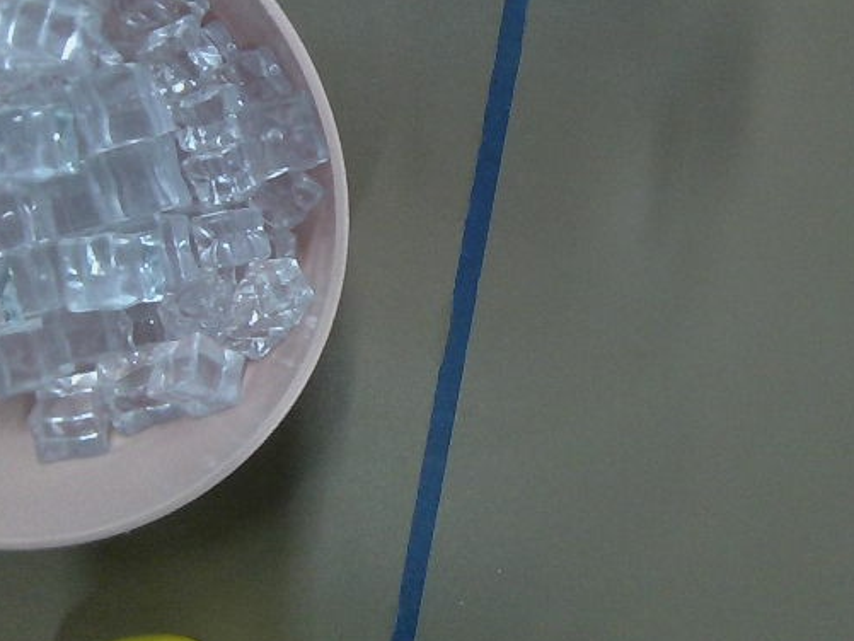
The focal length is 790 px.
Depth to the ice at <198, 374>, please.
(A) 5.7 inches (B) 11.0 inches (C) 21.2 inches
(B)
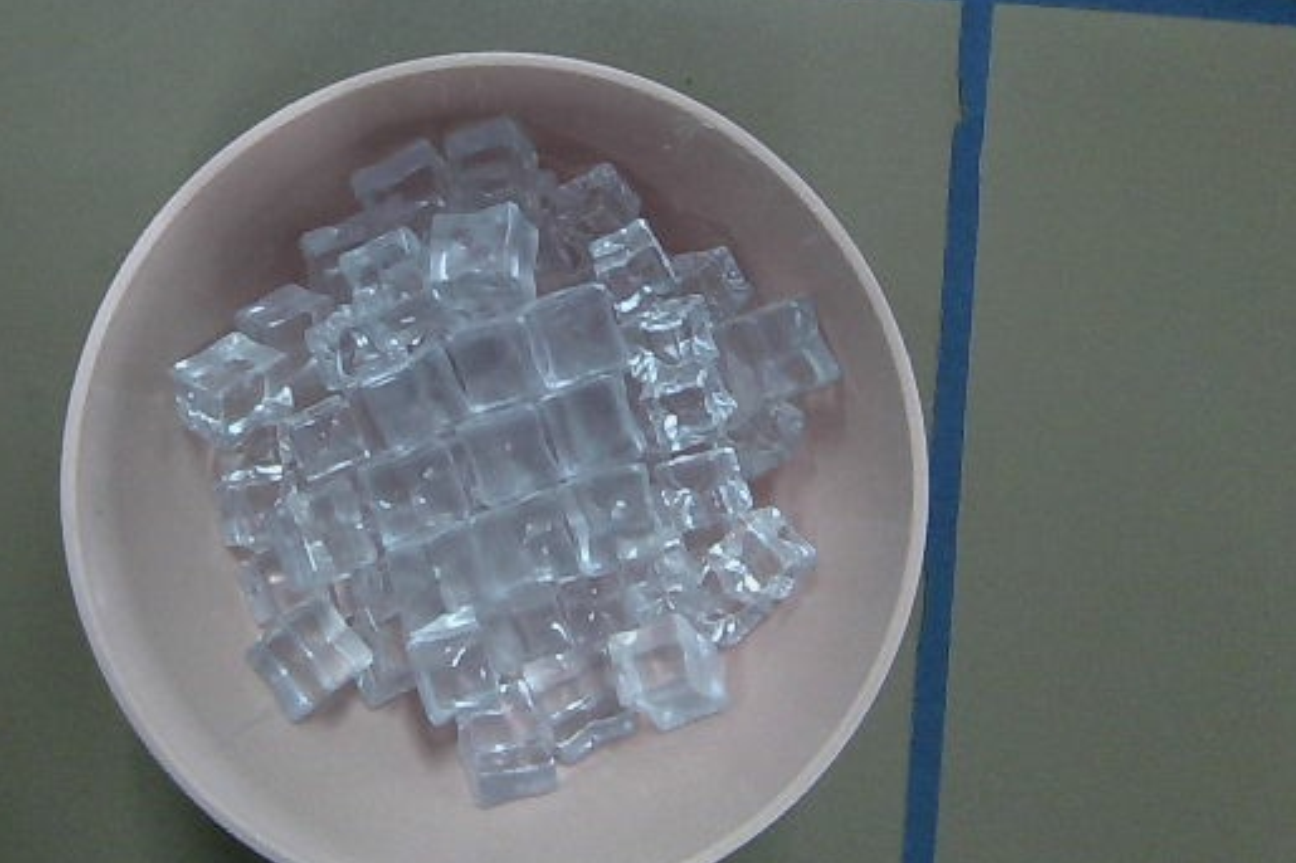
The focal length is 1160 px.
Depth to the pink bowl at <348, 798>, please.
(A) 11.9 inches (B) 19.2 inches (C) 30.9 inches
(A)
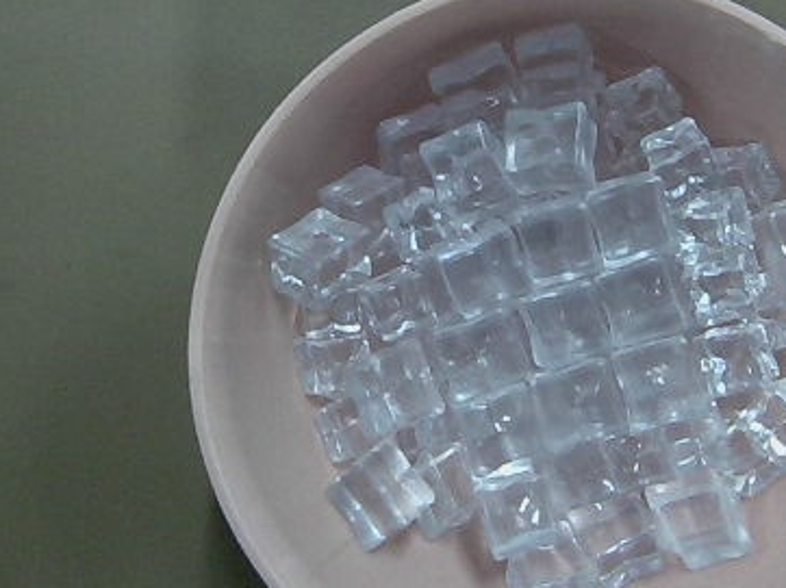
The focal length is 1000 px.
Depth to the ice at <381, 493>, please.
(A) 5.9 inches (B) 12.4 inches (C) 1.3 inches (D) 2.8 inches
(B)
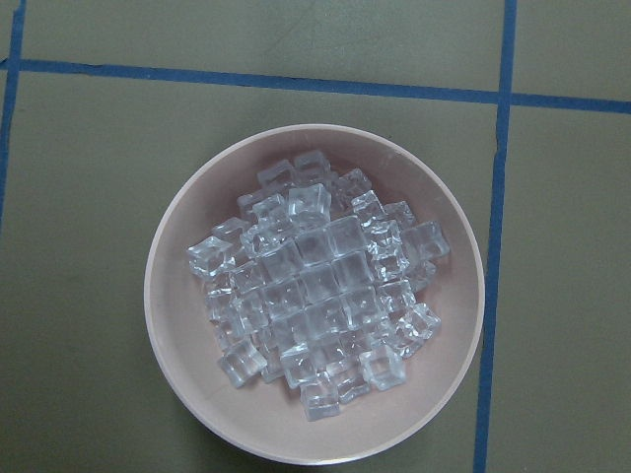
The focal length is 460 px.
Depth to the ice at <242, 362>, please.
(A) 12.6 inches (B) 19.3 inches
(A)
